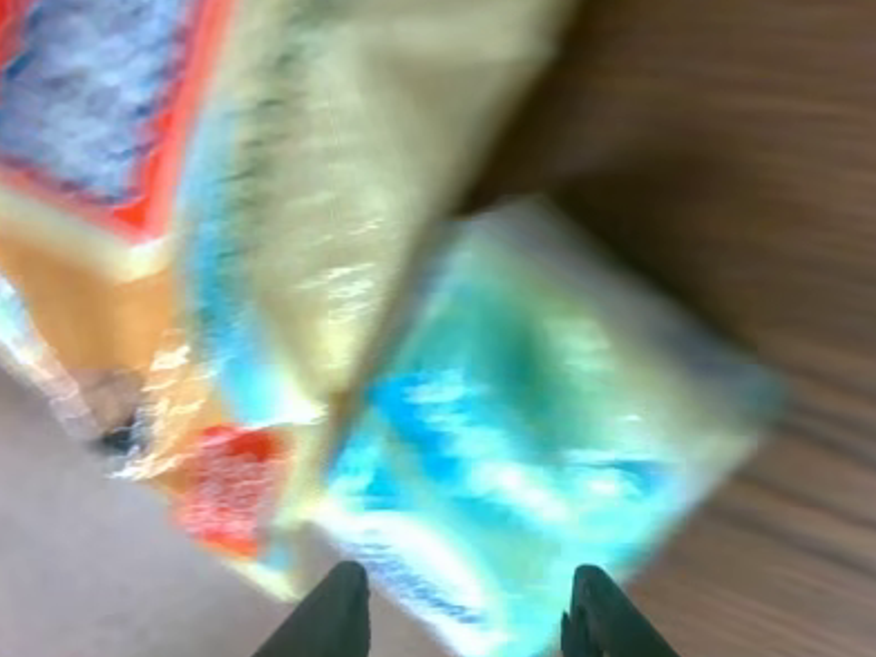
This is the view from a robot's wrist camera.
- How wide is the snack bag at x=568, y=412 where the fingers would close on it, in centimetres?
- The snack bag at x=568, y=412: about 5.2 centimetres.
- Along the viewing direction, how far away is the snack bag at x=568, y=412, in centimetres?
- 11.1 centimetres, roughly.
